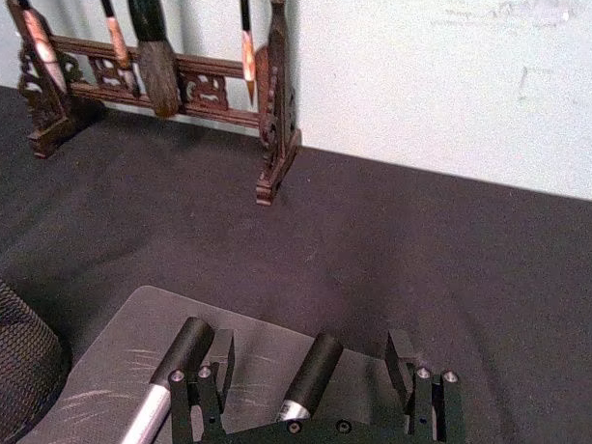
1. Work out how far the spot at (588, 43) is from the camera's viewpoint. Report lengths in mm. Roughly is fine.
266
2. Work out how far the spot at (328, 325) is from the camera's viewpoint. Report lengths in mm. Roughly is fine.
259
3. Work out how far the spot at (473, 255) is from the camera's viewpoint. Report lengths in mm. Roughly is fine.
300
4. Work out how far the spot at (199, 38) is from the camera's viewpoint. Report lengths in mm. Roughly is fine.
366
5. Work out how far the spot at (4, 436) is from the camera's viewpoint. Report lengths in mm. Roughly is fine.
202
